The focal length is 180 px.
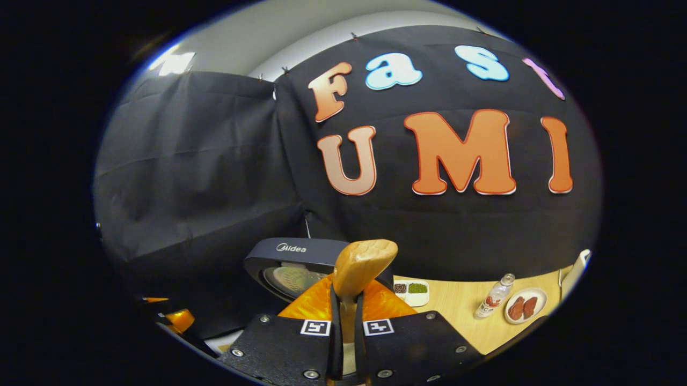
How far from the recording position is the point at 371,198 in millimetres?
706

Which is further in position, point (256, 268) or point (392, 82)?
point (392, 82)

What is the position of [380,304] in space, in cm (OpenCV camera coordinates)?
(2.3, 7.8, 8.7)

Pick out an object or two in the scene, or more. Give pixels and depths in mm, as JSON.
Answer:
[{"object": "lid", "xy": [292, 262], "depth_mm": 161}]

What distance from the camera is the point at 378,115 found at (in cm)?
58.6

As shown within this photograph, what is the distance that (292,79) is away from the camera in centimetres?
78.4

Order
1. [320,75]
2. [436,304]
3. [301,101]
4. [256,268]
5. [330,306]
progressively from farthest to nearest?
[301,101]
[320,75]
[436,304]
[256,268]
[330,306]

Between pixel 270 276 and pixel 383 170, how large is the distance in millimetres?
551

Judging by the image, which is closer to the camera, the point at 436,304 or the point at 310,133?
the point at 436,304

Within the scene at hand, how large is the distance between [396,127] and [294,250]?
574 millimetres

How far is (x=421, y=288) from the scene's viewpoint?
0.504m

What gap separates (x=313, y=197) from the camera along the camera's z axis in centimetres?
92.1

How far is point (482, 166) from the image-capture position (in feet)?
1.362

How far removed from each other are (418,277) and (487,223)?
40.5 cm

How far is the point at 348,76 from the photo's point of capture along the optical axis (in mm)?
599

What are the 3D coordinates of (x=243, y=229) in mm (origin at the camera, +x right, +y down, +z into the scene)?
(-516, 195, 759)

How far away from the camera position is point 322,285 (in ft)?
0.377

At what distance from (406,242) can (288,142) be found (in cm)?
85.0
